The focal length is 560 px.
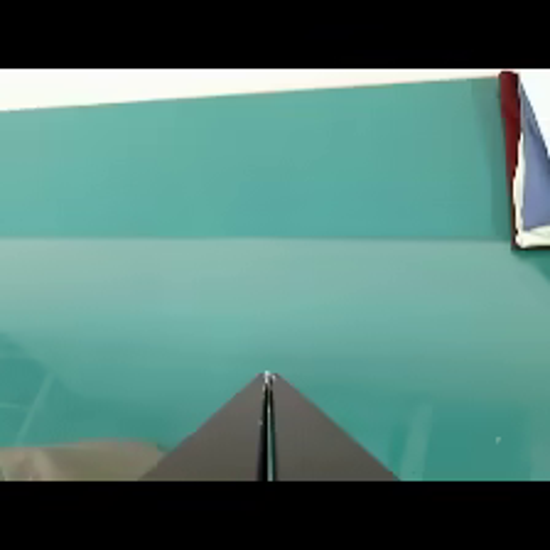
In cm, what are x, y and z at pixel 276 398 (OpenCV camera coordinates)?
(1.0, 2.5, 14.9)

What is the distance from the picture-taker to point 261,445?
141 millimetres

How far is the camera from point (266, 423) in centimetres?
14.9

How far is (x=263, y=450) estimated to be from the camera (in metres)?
0.146

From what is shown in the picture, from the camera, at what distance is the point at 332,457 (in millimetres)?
111

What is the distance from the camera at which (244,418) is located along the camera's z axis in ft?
0.437

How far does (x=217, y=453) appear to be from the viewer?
0.115m

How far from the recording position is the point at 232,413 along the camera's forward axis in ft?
0.451

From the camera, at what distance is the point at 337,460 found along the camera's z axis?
11.0 centimetres

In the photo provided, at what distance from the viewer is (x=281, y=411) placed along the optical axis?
0.139 meters
